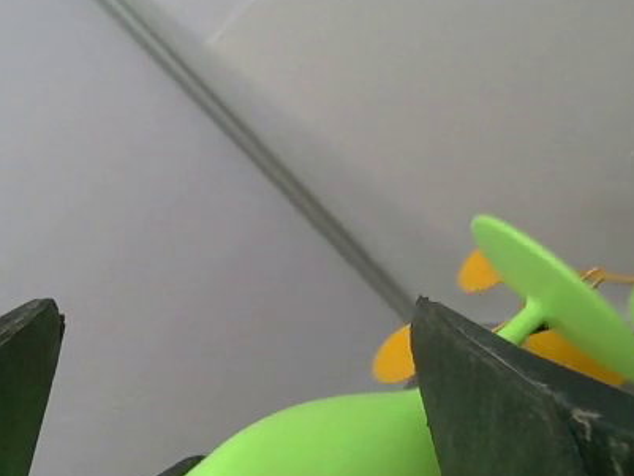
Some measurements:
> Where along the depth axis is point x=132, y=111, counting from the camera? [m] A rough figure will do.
0.88 m
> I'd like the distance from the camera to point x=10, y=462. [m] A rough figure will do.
0.11 m
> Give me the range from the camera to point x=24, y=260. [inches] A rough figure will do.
31 in
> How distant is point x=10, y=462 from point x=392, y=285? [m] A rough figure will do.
0.98 m
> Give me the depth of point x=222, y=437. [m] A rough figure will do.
0.89 m
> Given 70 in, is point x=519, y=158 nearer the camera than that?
yes
